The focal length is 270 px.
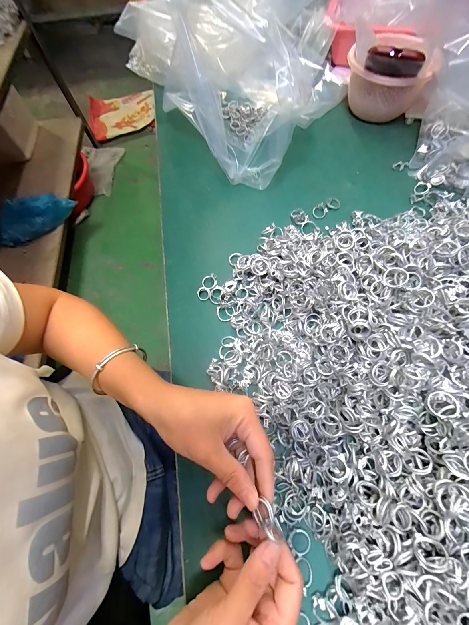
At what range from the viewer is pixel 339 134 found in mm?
503

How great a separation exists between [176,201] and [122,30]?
1.352 ft

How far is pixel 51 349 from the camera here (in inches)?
11.65

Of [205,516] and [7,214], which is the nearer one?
[205,516]

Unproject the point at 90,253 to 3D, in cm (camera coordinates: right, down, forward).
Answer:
(-68.8, -28.2, 129.2)

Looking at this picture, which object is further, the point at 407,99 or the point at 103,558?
the point at 407,99

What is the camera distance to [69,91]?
5.321 feet

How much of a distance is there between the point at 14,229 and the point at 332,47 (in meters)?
1.158

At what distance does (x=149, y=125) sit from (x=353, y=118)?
1.387 m

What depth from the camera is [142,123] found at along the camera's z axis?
1498 mm

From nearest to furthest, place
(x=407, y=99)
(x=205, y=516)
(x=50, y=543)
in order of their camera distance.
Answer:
(x=50, y=543) < (x=205, y=516) < (x=407, y=99)

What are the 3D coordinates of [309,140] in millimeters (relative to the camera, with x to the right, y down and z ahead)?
(139, -318, 490)

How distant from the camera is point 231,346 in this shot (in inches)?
13.30

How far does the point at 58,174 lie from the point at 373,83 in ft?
4.360

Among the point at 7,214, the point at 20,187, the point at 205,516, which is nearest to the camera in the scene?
the point at 205,516

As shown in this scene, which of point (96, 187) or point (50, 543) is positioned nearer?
point (50, 543)

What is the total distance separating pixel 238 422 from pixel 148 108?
1.785 metres

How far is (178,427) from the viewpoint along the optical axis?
21.5cm

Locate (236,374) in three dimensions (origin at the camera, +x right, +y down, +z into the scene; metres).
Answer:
(0.002, 0.073, 0.326)

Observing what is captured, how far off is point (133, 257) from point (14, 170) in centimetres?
63.3

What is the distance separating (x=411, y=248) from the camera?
11.23 inches

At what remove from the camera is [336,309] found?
299 millimetres

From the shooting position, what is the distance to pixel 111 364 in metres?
0.267
